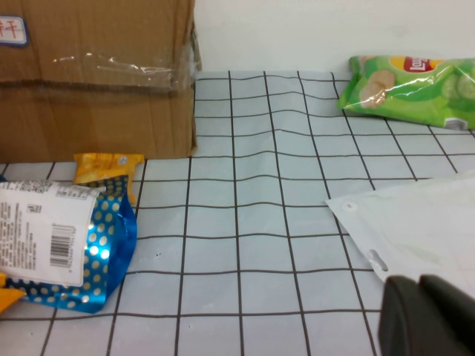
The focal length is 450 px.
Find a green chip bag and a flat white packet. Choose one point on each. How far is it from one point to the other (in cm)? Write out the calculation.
Green chip bag: pixel (411, 89), depth ≈ 54.8 cm
Flat white packet: pixel (415, 230), depth ≈ 44.1 cm
Offset in the image plane ≈ 16.5 cm
Depth offset = 54.8 − 44.1 = 10.7 cm
Total distance = √(offset in the image plane² + depth offset²) = √(16.5² + 10.7²) = 19.7 cm
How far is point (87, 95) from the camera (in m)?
0.420
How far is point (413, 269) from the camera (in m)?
0.406
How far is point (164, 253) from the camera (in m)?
0.401
